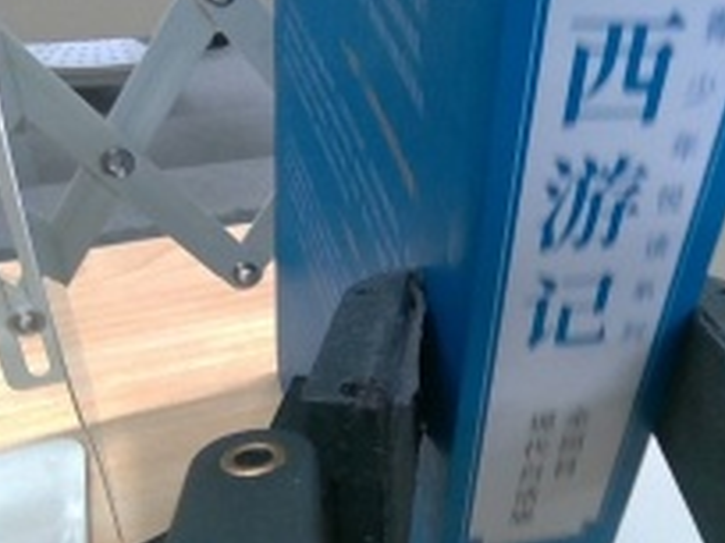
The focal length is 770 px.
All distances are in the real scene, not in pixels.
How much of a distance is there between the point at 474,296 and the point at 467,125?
1.8 cm

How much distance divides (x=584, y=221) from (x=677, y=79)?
0.054 feet

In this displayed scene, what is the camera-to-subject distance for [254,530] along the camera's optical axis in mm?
61

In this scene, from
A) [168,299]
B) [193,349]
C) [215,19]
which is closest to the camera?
[215,19]

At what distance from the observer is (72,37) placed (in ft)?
4.441

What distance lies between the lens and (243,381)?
30.3cm

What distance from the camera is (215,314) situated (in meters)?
0.335

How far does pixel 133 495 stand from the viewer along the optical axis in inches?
10.23

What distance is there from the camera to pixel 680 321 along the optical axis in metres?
0.085

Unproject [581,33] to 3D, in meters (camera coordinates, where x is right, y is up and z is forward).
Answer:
(0.020, 0.021, 0.067)

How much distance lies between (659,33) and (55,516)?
241 mm

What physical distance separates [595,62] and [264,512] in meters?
0.049

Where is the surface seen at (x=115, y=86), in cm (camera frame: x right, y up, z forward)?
(-58.2, 44.2, 194.6)

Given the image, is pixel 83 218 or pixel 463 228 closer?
pixel 463 228

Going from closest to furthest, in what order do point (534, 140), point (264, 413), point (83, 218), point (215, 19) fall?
point (534, 140), point (215, 19), point (83, 218), point (264, 413)

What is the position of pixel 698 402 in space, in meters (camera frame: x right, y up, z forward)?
(0.038, -0.015, 0.083)

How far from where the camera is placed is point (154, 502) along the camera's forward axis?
0.846ft

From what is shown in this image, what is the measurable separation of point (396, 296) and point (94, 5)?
4.552 ft

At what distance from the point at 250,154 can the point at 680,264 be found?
1.701m

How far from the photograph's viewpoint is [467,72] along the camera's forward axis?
74mm

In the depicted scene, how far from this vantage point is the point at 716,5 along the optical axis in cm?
6.7

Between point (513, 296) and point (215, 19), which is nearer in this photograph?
point (513, 296)

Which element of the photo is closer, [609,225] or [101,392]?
[609,225]
